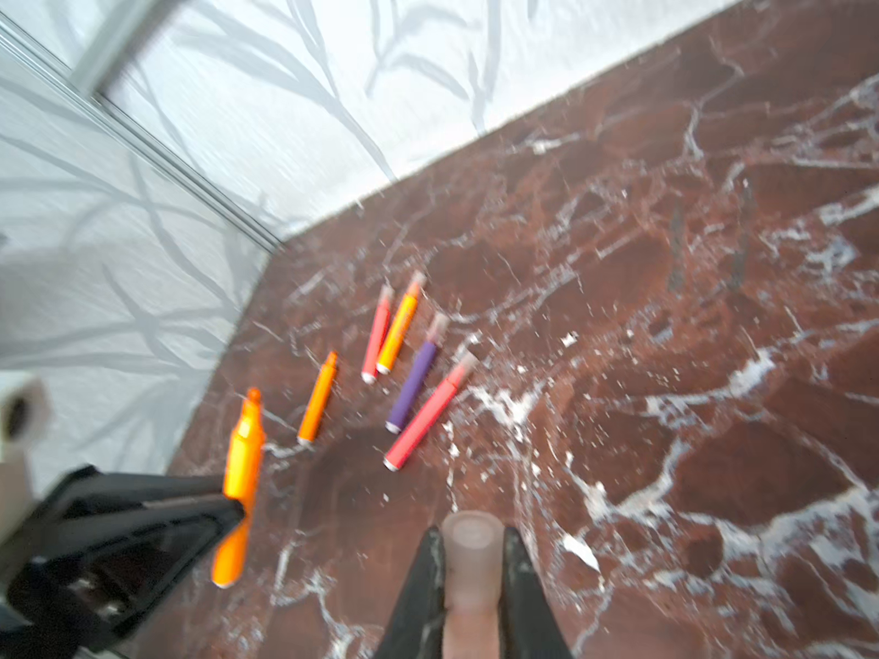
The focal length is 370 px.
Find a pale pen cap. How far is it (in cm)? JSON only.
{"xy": [472, 564], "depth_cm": 7.8}
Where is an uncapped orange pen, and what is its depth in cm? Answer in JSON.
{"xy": [317, 399], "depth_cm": 47.6}
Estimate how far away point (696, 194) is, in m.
0.34
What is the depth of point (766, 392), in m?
0.24
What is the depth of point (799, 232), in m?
0.28
